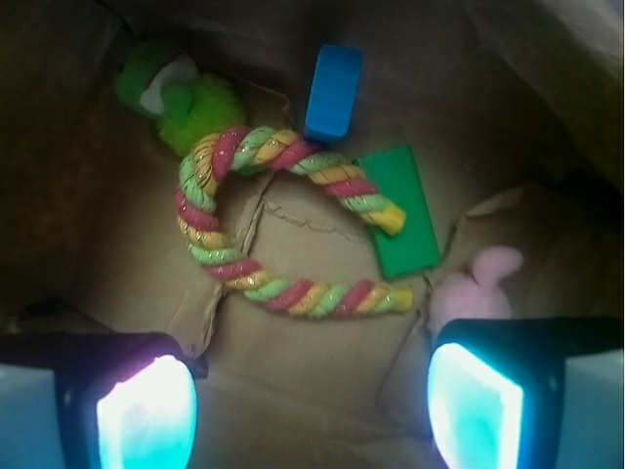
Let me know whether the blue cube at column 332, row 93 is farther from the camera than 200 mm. nope
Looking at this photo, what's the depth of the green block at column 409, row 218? 154 mm
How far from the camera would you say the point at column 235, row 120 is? 143 mm
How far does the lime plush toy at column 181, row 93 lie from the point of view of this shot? 130 mm
